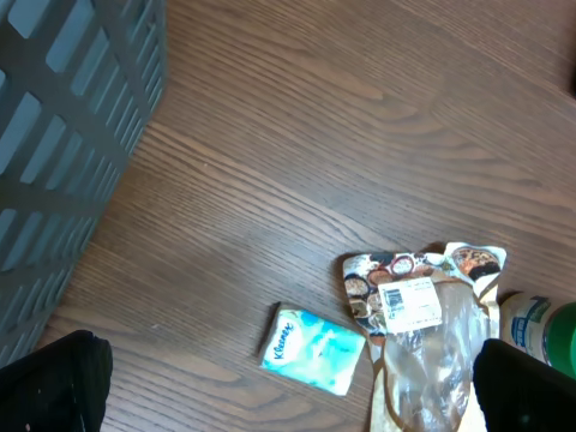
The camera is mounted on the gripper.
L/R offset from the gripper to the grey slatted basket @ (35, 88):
Left: 8 centimeters.
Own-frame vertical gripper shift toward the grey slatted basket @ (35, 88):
Up.
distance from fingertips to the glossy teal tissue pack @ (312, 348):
23 centimeters.
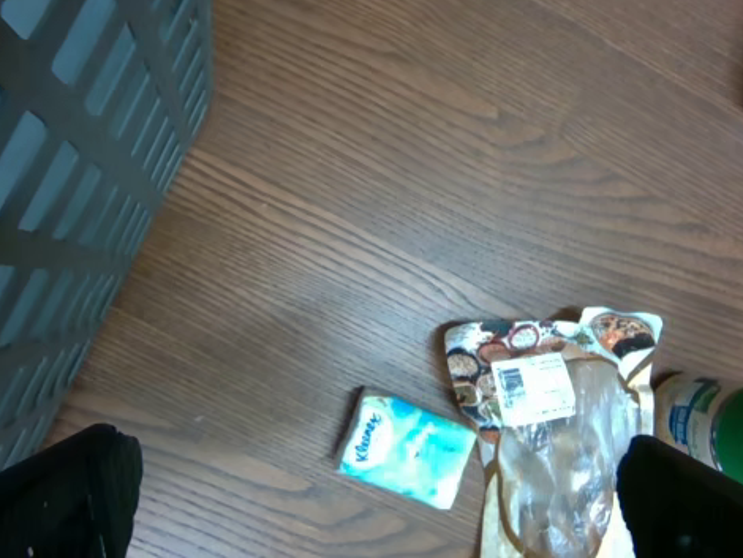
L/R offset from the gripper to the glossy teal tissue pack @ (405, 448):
Right: 2 centimeters.
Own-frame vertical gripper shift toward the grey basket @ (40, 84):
Up.
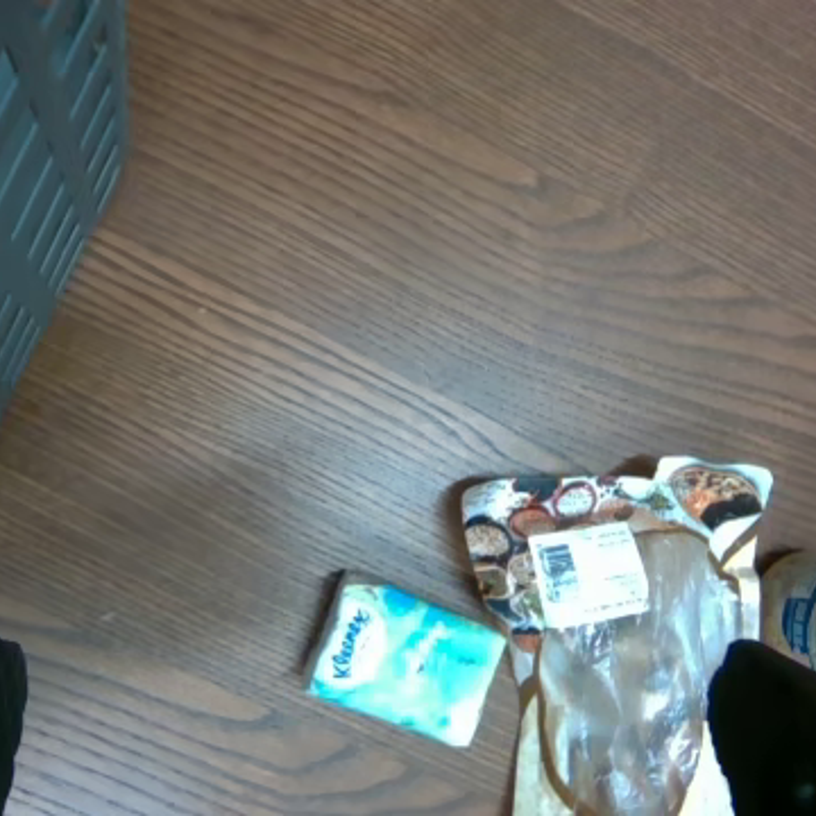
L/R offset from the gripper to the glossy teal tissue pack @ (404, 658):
Right: 2 centimeters.
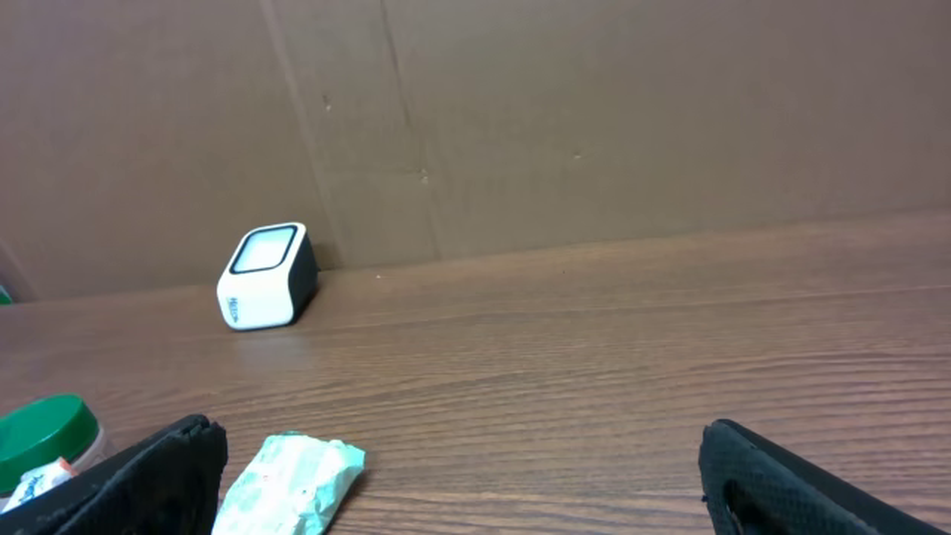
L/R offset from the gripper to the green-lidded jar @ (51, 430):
Left: 27 centimeters.
